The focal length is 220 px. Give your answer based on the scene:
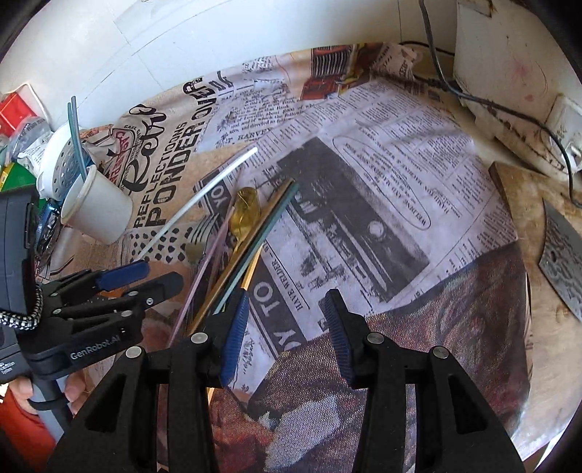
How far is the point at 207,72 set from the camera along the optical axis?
0.29m

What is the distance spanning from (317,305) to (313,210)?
0.261 feet

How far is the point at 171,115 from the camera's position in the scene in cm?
35.8

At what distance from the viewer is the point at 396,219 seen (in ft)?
0.54

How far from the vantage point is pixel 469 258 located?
13.4cm

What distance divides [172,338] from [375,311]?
0.578 feet

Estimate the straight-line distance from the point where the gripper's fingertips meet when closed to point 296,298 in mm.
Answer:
37

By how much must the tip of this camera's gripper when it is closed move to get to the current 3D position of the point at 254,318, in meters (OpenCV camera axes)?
(-0.024, 0.024, 0.038)

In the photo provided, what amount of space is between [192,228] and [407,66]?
336mm

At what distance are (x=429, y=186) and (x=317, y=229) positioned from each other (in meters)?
0.11

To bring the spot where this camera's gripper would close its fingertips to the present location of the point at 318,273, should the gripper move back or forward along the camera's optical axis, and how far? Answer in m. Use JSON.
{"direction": "forward", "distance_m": 0.038}

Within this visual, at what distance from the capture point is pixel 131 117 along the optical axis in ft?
1.10

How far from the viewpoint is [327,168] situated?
0.20 metres

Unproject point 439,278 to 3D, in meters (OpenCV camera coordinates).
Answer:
(0.117, 0.029, 0.139)

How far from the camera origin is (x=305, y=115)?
0.25 meters

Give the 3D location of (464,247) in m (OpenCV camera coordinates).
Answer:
(0.146, 0.006, 0.139)

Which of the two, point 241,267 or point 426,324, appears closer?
point 426,324

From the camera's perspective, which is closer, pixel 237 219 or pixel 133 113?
pixel 237 219

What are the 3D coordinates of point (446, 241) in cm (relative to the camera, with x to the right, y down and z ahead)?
(13.0, 0.1, 14.6)

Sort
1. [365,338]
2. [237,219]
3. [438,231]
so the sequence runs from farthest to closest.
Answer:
[237,219], [438,231], [365,338]

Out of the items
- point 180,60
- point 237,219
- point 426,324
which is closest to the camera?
point 426,324

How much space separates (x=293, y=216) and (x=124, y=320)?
0.15 meters

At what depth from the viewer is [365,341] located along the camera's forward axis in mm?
74

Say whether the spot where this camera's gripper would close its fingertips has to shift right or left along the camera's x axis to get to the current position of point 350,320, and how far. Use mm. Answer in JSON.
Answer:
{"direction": "right", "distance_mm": 27}

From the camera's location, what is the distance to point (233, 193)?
0.22 m

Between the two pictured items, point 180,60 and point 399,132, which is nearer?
point 399,132

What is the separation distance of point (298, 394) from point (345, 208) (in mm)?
152
